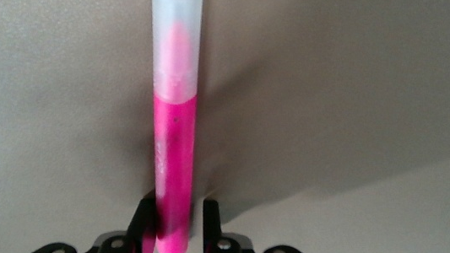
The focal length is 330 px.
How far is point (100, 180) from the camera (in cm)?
15.2
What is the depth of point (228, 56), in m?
0.118
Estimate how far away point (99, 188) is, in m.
0.154
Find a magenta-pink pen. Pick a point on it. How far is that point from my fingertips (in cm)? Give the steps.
Where the fingertips would meet: pixel (180, 220), depth ~ 16.4 cm
Magenta-pink pen: pixel (176, 5), depth ~ 10.1 cm
Forward = object depth - fingertip depth = 10.1 - 16.4 = -6.3 cm
Right of the fingertips ~ 0.3 cm
Down from the fingertips ~ -9.0 cm
Straight-line distance = sqrt(forward**2 + right**2 + down**2) = sqrt((-6.3)**2 + 0.3**2 + (-9.0)**2) = 11.0 cm
